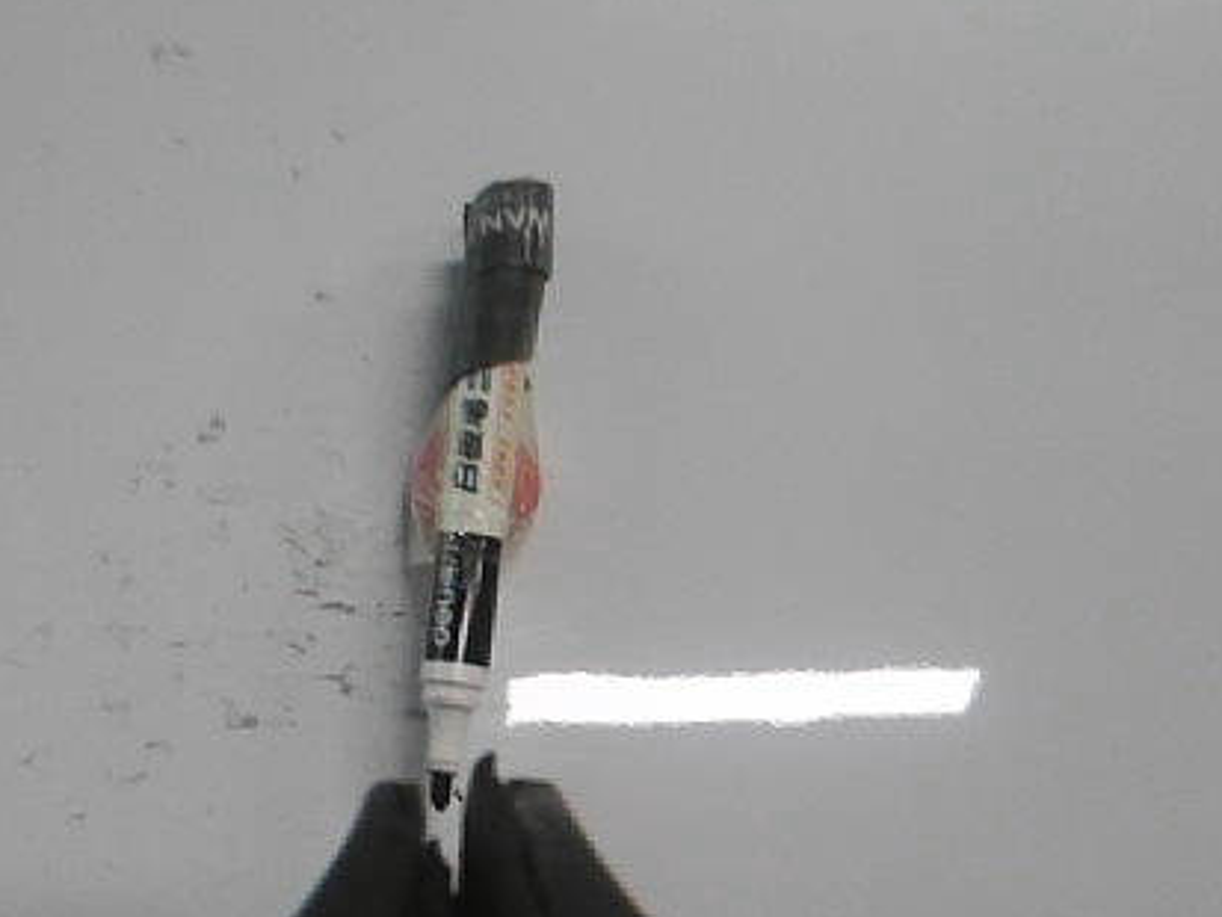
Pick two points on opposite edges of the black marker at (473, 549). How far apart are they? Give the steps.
Actual span: about 13.0 cm
Edge pixels: (460, 771), (496, 184)
Span in the image = sqrt((496 - 460)^2 + (771 - 184)^2) = 588 px
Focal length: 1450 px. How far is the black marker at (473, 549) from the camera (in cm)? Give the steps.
Distance = focal length * actual span / span in the image = 1450 * 13.0 / 588 = 32.1 cm
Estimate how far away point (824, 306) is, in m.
0.35
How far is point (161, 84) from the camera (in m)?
0.35
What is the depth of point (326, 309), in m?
0.34
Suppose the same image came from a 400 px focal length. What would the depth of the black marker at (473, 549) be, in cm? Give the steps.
Distance = focal length * actual span / span in the image = 400 * 13.0 / 588 = 8.8 cm
